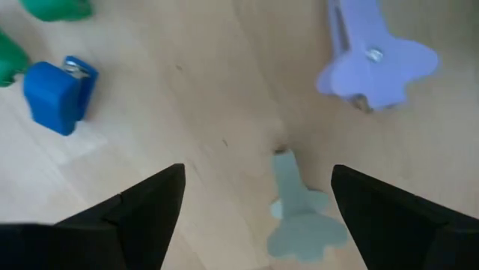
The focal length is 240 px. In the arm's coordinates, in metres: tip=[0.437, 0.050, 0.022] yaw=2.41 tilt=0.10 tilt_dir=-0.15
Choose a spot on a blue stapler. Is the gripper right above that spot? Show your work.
Blue stapler: pixel (58, 87)
Where the gripper would land: (261, 145)
Error right in the image ≈ -0.092 m
Error up in the image ≈ 0.037 m
Image right, in the arm's axes = (cos(yaw), sin(yaw)) = (cos(2.41), sin(2.41)) = (-0.744, 0.668)
Image up, in the arm's axes = (-sin(yaw), cos(yaw)) = (-0.668, -0.744)
Move = error right * image right + error up * image up = -0.092 * (-0.744, 0.668) + 0.037 * (-0.668, -0.744) = (0.044, -0.089) m
New position = tip + move = (0.437, 0.050) + (0.044, -0.089) = (0.481, -0.039) m
Distance to move = sqrt(0.044^2 + (-0.089)^2) = 0.099 m
Lined up (within 0.02 m)? 0.099 >= 0.02, so no
